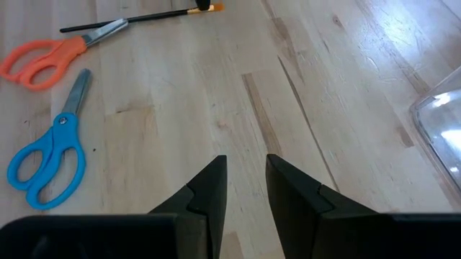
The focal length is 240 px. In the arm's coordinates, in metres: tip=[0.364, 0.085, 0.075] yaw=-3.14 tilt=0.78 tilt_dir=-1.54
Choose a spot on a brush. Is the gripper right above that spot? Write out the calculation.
Brush: at (160, 15)
Where the gripper would land: (245, 195)
Error right in the image ≈ -0.090 m
Error up in the image ≈ 0.189 m
Image right, in the arm's axes = (cos(yaw), sin(yaw)) = (cos(-3.14), sin(-3.14)) = (-1.000, -0.002)
Image up, in the arm's axes = (-sin(yaw), cos(yaw)) = (0.002, -1.000)
Move = error right · image right + error up · image up = -0.090 · (-1.000, -0.002) + 0.189 · (0.002, -1.000) = (0.090, -0.189) m
Target = tip + move = (0.364, 0.085) + (0.090, -0.189) = (0.454, -0.104) m
Distance to move = √(0.090² + (-0.189)²) = 0.209 m
Lined up (within 0.02 m)? 0.209 ≥ 0.02, so no
